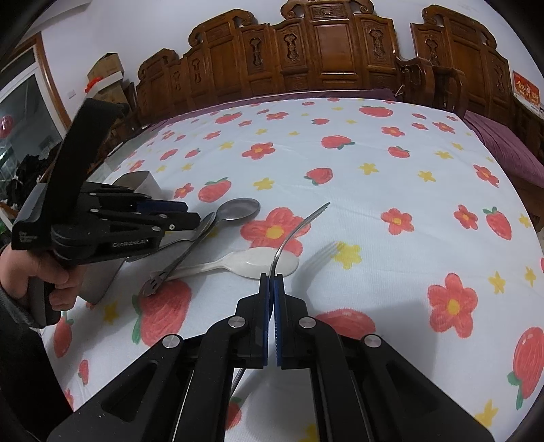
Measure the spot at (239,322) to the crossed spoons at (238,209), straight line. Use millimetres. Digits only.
166
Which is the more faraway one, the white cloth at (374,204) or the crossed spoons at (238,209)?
crossed spoons
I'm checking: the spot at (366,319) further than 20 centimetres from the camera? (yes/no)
No
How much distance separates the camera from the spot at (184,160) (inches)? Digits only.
15.1
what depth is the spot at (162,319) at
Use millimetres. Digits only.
166
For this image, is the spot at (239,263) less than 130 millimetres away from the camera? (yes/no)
No
